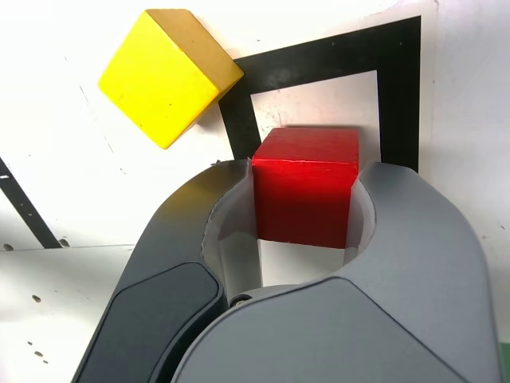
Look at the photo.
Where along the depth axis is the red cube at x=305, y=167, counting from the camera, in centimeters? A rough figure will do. about 11 cm
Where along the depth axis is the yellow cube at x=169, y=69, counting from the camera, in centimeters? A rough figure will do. about 12 cm
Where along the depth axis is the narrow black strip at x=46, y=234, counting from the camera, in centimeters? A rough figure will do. about 25 cm
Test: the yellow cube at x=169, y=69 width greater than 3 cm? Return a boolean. true
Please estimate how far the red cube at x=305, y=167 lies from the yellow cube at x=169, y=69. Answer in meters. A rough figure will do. about 0.06 m
